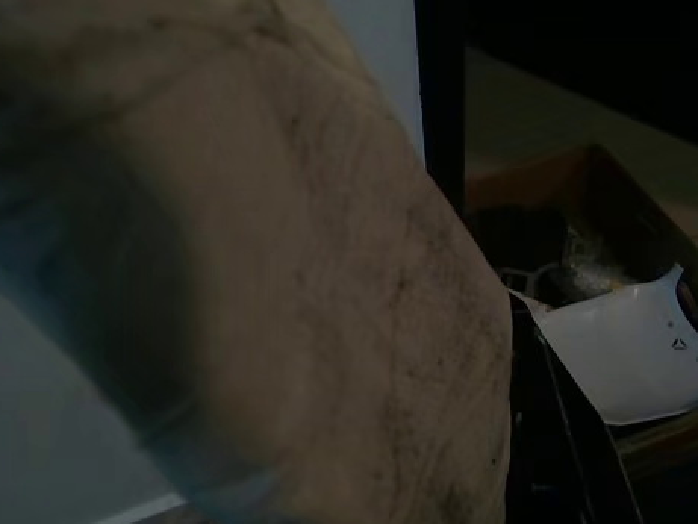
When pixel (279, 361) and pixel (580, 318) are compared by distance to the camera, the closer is pixel (279, 361).
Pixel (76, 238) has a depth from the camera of 5.0 cm.
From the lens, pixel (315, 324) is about 6.7 cm away.
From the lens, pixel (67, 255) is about 5.0 cm away.
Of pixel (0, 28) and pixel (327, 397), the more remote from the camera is pixel (327, 397).
